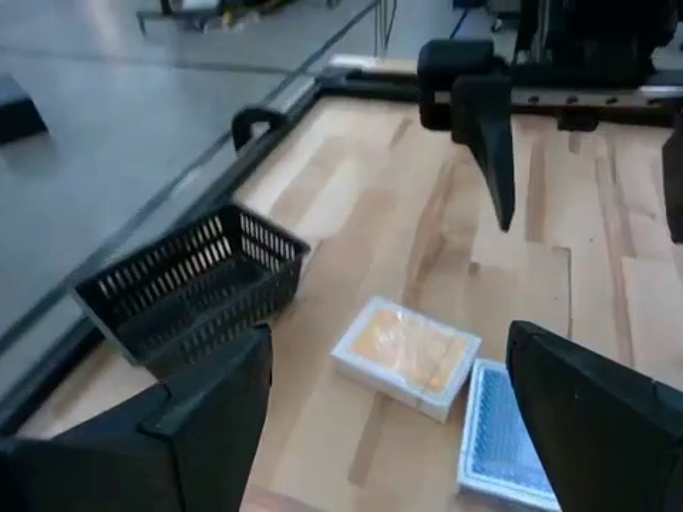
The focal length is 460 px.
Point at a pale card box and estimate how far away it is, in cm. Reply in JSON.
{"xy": [407, 357], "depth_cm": 32.7}
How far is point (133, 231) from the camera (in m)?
1.94
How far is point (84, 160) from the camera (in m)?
2.42
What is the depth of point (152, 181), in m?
2.23
